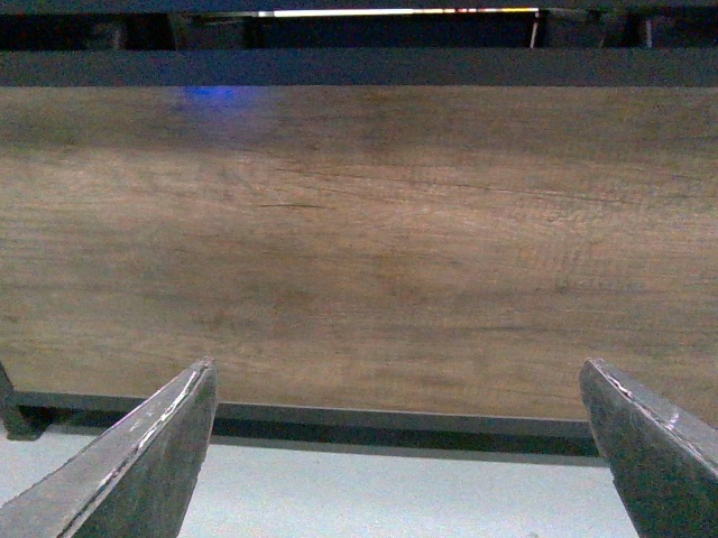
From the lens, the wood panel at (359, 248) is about 46.4 cm away.
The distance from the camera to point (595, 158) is 40.0 cm.
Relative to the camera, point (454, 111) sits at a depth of 38.9 cm.
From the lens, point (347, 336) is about 52.7 cm away.
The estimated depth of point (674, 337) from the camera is 48.6 cm.
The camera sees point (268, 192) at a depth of 44.1 cm.
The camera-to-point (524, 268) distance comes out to 46.1 cm.
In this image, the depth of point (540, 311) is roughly 48.6 cm.
